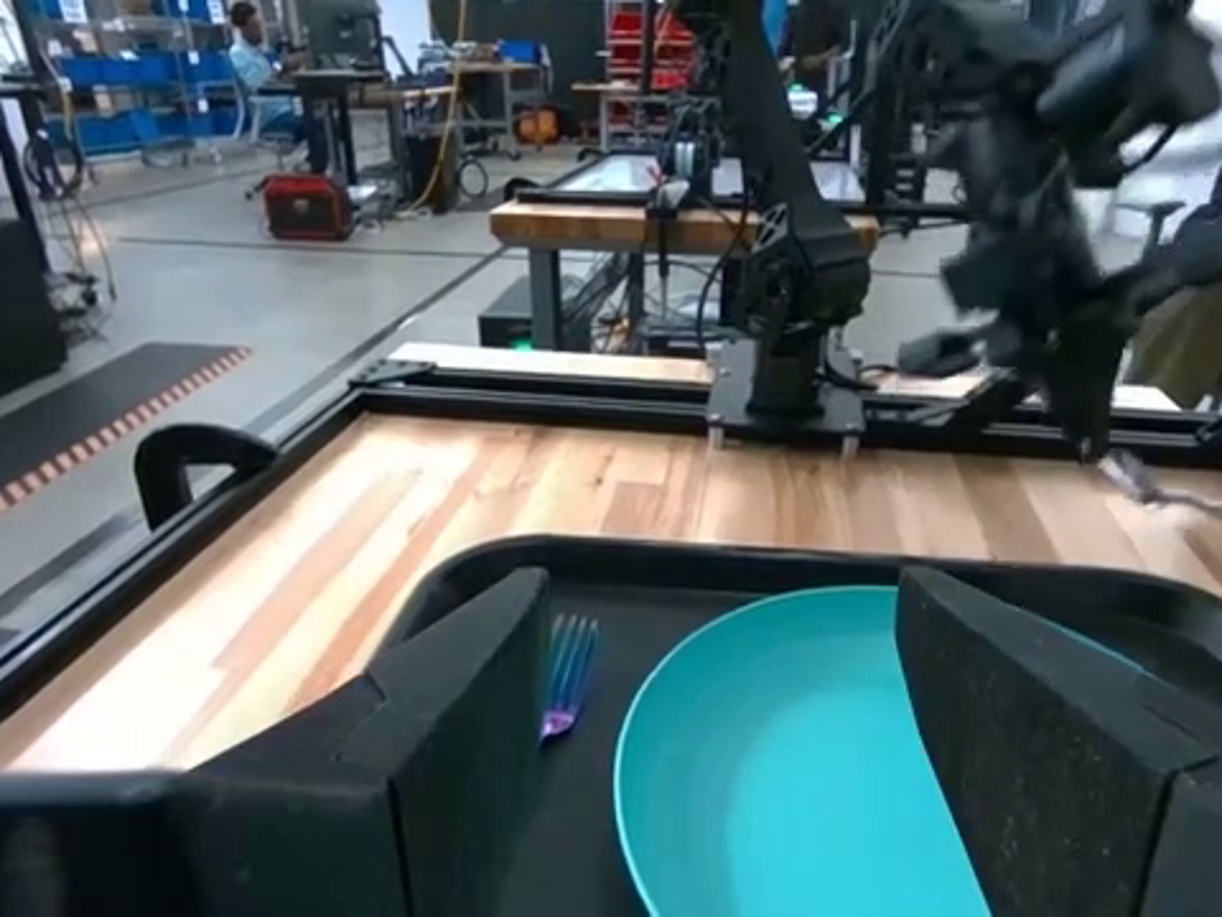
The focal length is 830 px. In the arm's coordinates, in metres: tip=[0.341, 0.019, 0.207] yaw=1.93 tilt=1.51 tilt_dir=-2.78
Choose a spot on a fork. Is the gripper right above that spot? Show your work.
Fork: pixel (571, 648)
Where the gripper would land: below the image
Gap right in the image ≈ -0.057 m
Gap up in the image ≈ 0.263 m
Image right, in the arm's axes = (cos(yaw), sin(yaw)) = (cos(1.93), sin(1.93)) = (-0.352, 0.936)
Image up, in the arm's axes = (-sin(yaw), cos(yaw)) = (-0.936, -0.352)
Move = gap right · image right + gap up · image up = -0.057 · (-0.352, 0.936) + 0.263 · (-0.936, -0.352) = (-0.226, -0.146) m
New position = tip + move = (0.341, 0.019) + (-0.226, -0.146) = (0.115, -0.127) m
Distance to move = √((-0.226)² + (-0.146)²) = 0.269 m
Lined up (within 0.02 m)? 0.269 ≥ 0.02, so no
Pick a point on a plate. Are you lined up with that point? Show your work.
Plate: pixel (782, 811)
Where the gripper would land: below the image
Gap right in the image ≈ 0.041 m
Gap up in the image ≈ 0.163 m
Image right, in the arm's axes = (cos(yaw), sin(yaw)) = (cos(1.93), sin(1.93)) = (-0.352, 0.936)
Image up, in the arm's axes = (-sin(yaw), cos(yaw)) = (-0.936, -0.352)
Move = gap right · image right + gap up · image up = 0.041 · (-0.352, 0.936) + 0.163 · (-0.936, -0.352) = (-0.167, -0.019) m
New position = tip + move = (0.341, 0.019) + (-0.167, -0.019) = (0.174, 0.000) m
Distance to move = √((-0.167)² + (-0.019)²) = 0.168 m
Lined up (within 0.02 m)? 0.168 ≥ 0.02, so no
